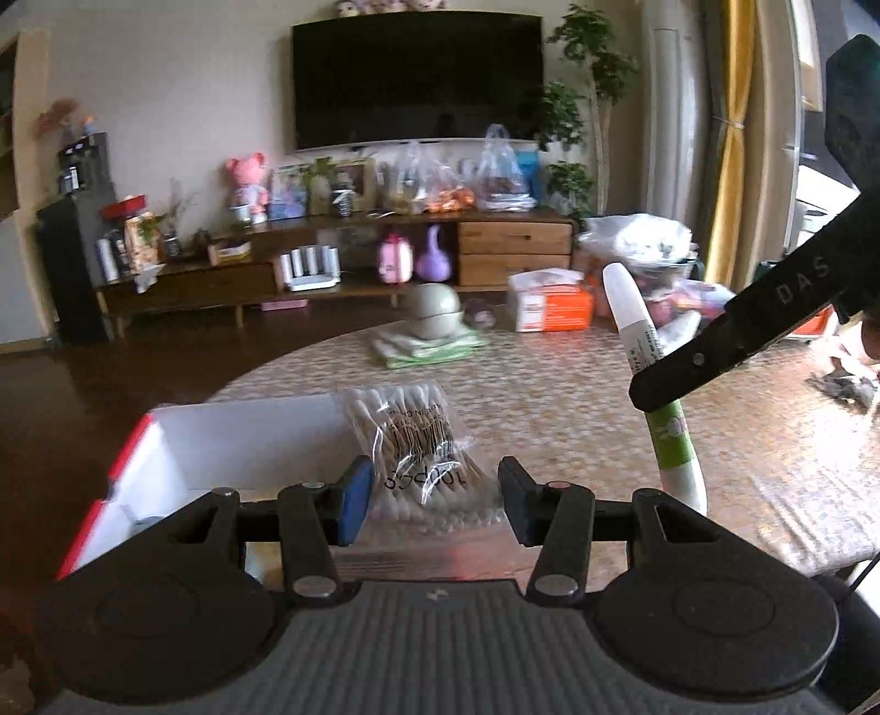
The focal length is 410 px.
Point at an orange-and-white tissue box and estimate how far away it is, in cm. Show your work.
Position in the image: (551, 298)
Edge pixels: (549, 269), (551, 330)
Size in pixels = sqrt((551 - 549)^2 + (330 - 269)^2) = 61 px
Physical size: about 10.5 cm
Distance from the camera = focal length * physical size / size in pixels = 410 * 10.5 / 61 = 70.6 cm
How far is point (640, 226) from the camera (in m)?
0.607
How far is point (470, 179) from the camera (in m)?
1.787
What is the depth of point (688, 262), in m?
0.624
